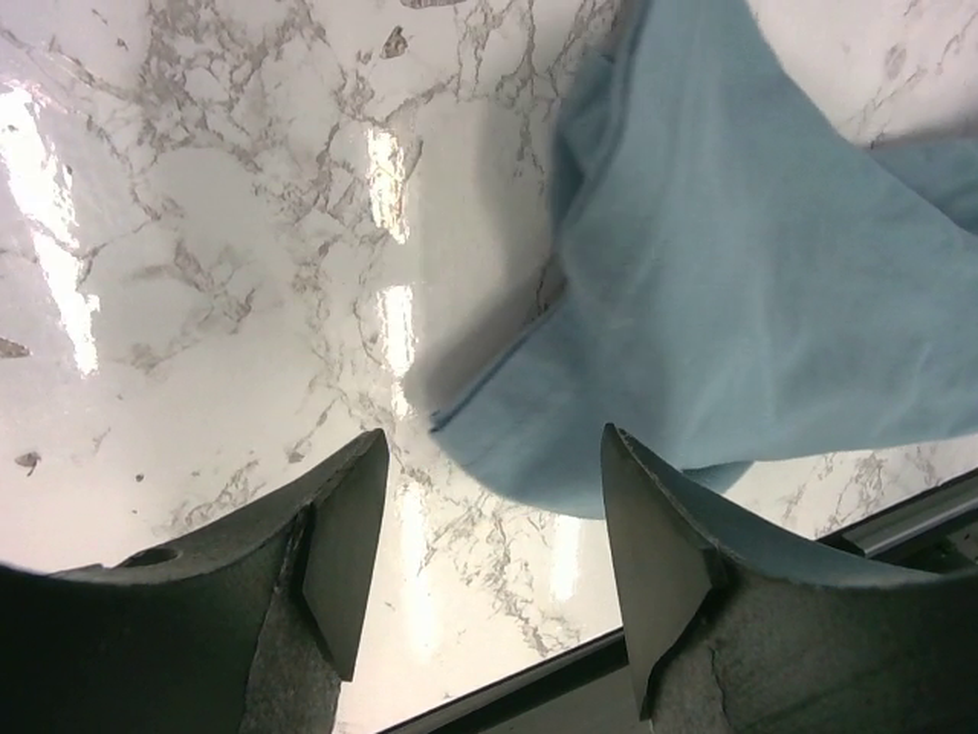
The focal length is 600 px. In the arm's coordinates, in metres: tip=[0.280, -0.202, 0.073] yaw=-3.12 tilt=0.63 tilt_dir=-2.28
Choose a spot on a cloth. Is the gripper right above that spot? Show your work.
Cloth: pixel (769, 302)
Going straight down, the gripper lands at: (410, 355)
Error right in the image ~ 0.152 m
Error up in the image ~ 0.000 m
Image right, in the arm's axes = (cos(yaw), sin(yaw)) = (cos(-3.12), sin(-3.12)) = (-1.000, -0.022)
Image up, in the arm's axes = (-sin(yaw), cos(yaw)) = (0.022, -1.000)
Move = error right * image right + error up * image up = 0.152 * (-1.000, -0.022) + 0.000 * (0.022, -1.000) = (-0.152, -0.003) m
New position = tip + move = (0.280, -0.202) + (-0.152, -0.003) = (0.128, -0.205) m
Distance to move = sqrt((-0.152)**2 + (-0.003)**2) = 0.152 m
Lined up (within 0.02 m)? 0.152 >= 0.02, so no
